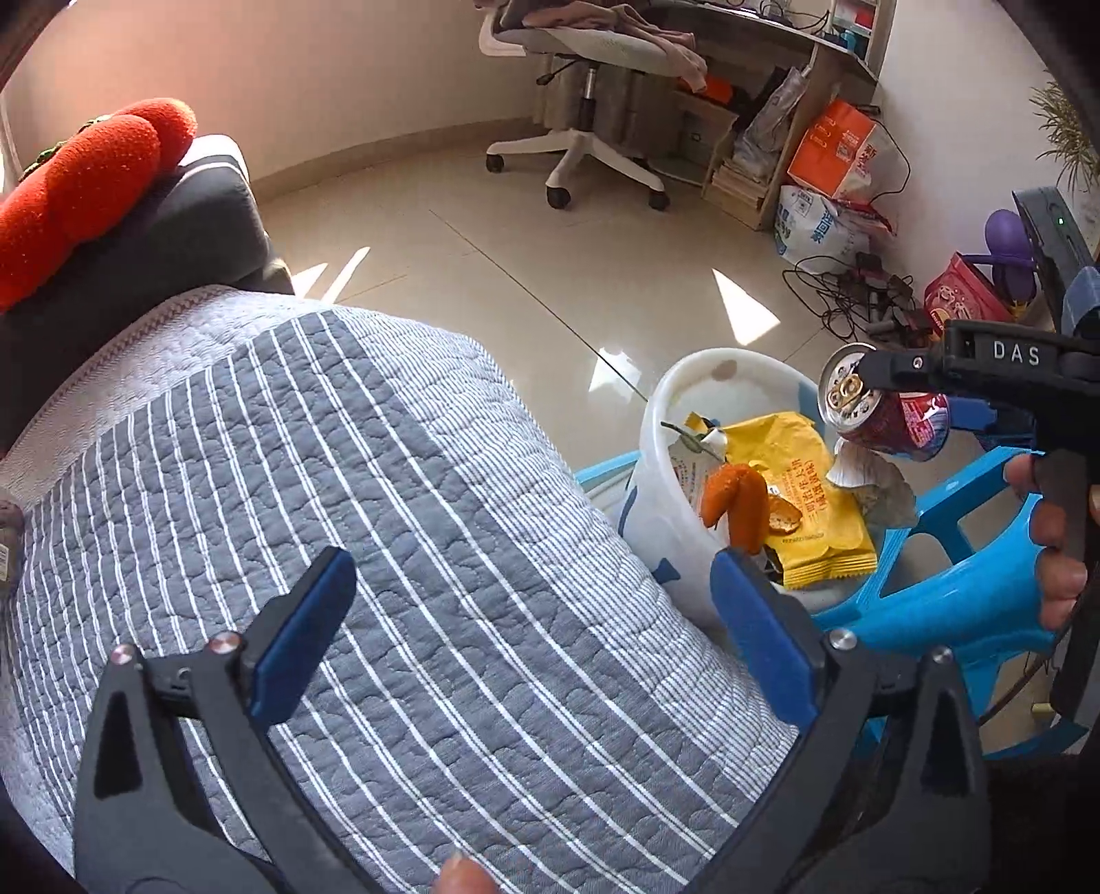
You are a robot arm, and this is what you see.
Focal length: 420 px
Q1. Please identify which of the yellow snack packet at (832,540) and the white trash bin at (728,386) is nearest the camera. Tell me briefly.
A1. The closer one is the yellow snack packet.

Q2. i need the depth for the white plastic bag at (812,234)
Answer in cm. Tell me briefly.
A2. Close to 92.6 centimetres.

